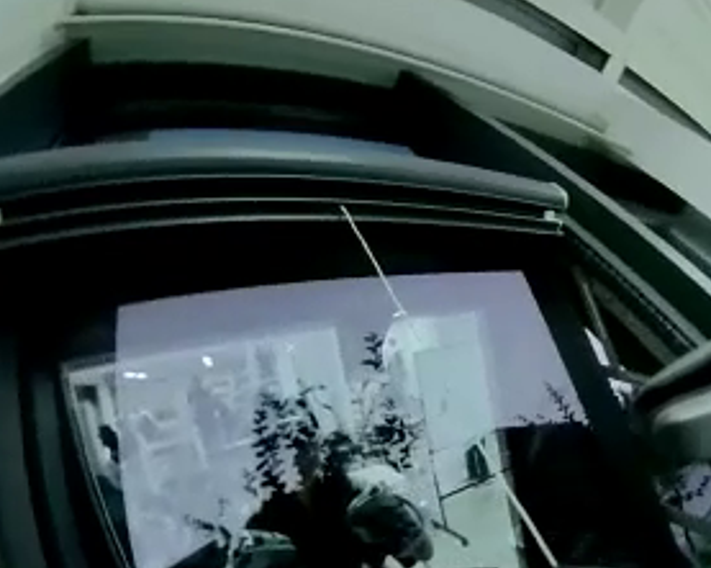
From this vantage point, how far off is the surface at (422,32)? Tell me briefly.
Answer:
The depth of the surface at (422,32) is 99.4 centimeters.
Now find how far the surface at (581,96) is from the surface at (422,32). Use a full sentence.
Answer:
The distance from the surface at (422,32) to the surface at (581,96) is 68.7 centimeters.
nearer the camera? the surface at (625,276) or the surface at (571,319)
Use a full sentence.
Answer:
The nearer to the camera, of the surface at (625,276) and the surface at (571,319), is the surface at (625,276).
